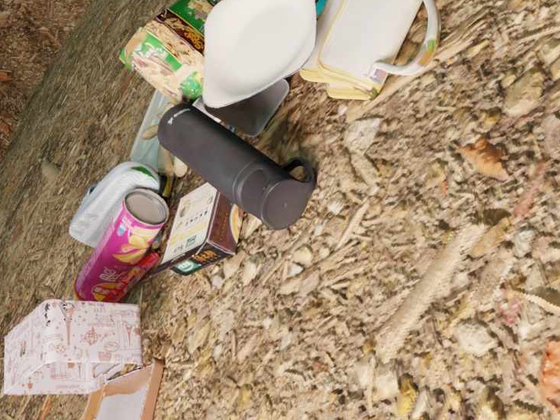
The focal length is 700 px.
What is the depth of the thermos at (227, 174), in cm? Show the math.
Edges: (158, 131), (307, 203)
True size parallel to the image plane ≈ 19.5 cm
Size in the image = sqrt((307 - 158)^2 + (203 - 131)^2) = 165 px
Depth = focal length * true size / size in the image = 700 * 19.5 / 165 = 82.7 cm
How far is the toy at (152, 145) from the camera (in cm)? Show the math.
Edges: (160, 93), (160, 174)
True size parallel to the image plane ≈ 13.3 cm
Size in the image = 174 - 93 = 81 px
Depth = focal length * true size / size in the image = 700 * 13.3 / 81 = 114.9 cm
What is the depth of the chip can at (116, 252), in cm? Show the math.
Edges: (154, 190), (91, 300)
True size parallel to the image plane ≈ 18.9 cm
Size in the image = sqrt((154 - 91)^2 + (300 - 190)^2) = 127 px
Depth = focal length * true size / size in the image = 700 * 18.9 / 127 = 104.2 cm
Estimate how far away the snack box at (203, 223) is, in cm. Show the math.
Edges: (214, 187), (180, 274)
True size parallel to the image plane ≈ 11.8 cm
Size in the image = sqrt((214 - 180)^2 + (274 - 187)^2) = 93 px
Depth = focal length * true size / size in the image = 700 * 11.8 / 93 = 88.8 cm
